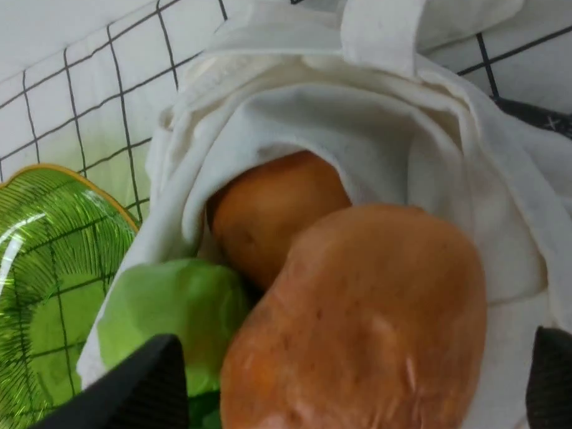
[request] Guess how far the potato seen at column 362, row 284 is from the lens. [centimetres]
[reply] 13.2 cm
[request] Tell me how far it is between the point at column 133, row 16 and the potato seen at column 362, row 284. [centimetres]
[reply] 33.5 cm
[request] is the point at column 30, row 154 closer than 90 cm to the camera
Return a boolean.
[reply] True
[request] Seen from the camera, which is farther off, the point at column 133, row 16 or the point at column 387, row 34?
[reply] The point at column 133, row 16
[request] distance camera the point at column 232, row 130
[centimetres]
[reply] 18.7 cm
[request] From the camera, how far is the point at column 116, row 126? [centimetres]
[reply] 41.3 cm
[request] How far does the camera sit from the point at column 203, row 249? [centimetres]
[reply] 19.5 cm
